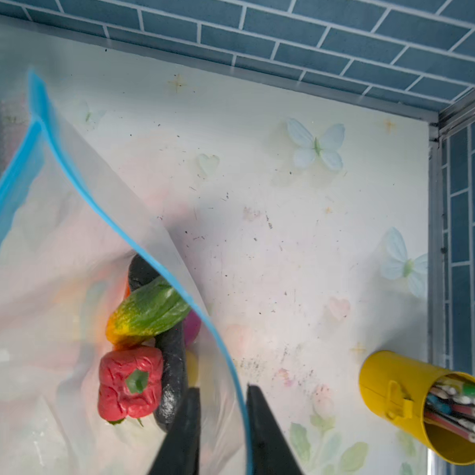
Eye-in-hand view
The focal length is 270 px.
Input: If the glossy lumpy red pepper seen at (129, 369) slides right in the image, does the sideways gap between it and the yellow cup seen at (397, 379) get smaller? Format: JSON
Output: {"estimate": "yes"}
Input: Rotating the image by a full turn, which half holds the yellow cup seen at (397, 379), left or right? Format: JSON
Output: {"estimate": "right"}
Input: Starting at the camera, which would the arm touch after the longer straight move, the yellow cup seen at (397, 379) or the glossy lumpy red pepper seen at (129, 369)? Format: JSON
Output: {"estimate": "the yellow cup"}
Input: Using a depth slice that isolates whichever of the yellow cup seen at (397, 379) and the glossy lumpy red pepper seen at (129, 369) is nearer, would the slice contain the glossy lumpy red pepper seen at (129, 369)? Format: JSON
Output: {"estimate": "yes"}
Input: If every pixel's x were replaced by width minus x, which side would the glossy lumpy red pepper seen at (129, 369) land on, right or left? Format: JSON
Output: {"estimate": "right"}
